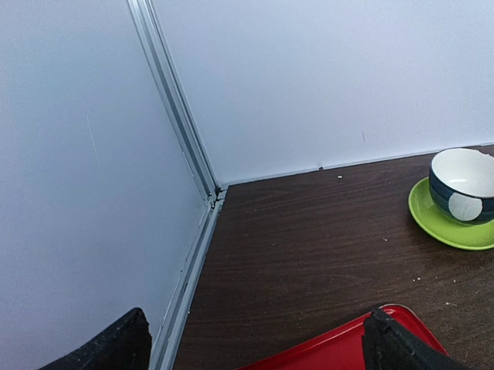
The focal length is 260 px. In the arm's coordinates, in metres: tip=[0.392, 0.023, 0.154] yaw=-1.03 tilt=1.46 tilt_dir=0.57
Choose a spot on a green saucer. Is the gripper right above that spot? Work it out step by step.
Green saucer: at (477, 237)
Going straight down, the gripper lands: below the picture
Error right in the picture ≈ 0.238 m
Error up in the picture ≈ 0.121 m
Picture right, in the arm's axes = (cos(yaw), sin(yaw)) = (cos(-1.03), sin(-1.03)) = (0.515, -0.857)
Picture up, in the arm's axes = (-sin(yaw), cos(yaw)) = (0.857, 0.515)
Move = error right * picture right + error up * picture up = 0.238 * (0.515, -0.857) + 0.121 * (0.857, 0.515) = (0.226, -0.142) m
Target = tip + move = (0.392, 0.023) + (0.226, -0.142) = (0.618, -0.119) m
Length of the move = sqrt(0.226^2 + (-0.142)^2) = 0.267 m
Lined up (within 0.02 m)? 0.267 >= 0.02, so no
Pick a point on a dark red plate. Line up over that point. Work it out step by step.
Dark red plate: at (336, 348)
Going straight down, the gripper lands: below the picture
Error right in the picture ≈ 0.038 m
Error up in the picture ≈ 0.046 m
Picture right, in the arm's axes = (cos(yaw), sin(yaw)) = (cos(-1.03), sin(-1.03)) = (0.515, -0.857)
Picture up, in the arm's axes = (-sin(yaw), cos(yaw)) = (0.857, 0.515)
Move = error right * picture right + error up * picture up = 0.038 * (0.515, -0.857) + 0.046 * (0.857, 0.515) = (0.059, -0.009) m
Target = tip + move = (0.392, 0.023) + (0.059, -0.009) = (0.451, 0.014) m
Length of the move = sqrt(0.059^2 + (-0.009)^2) = 0.060 m
Already lined up (within 0.02 m)? 0.060 >= 0.02, so no
